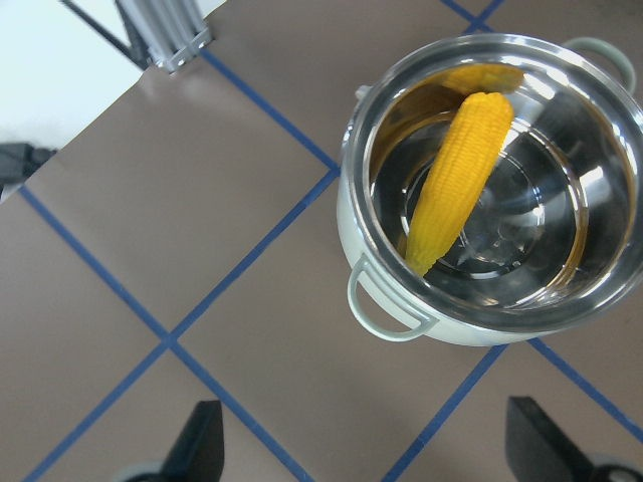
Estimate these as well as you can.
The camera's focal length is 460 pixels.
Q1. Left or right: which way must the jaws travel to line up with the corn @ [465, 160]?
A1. right

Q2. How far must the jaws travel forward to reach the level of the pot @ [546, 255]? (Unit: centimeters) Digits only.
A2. 25.5

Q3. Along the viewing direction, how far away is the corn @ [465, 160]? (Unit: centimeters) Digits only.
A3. 38.3

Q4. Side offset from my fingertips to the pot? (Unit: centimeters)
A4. 18.4 to the right

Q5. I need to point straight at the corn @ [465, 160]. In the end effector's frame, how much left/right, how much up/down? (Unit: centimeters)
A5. 10.4 to the right, 10.1 up

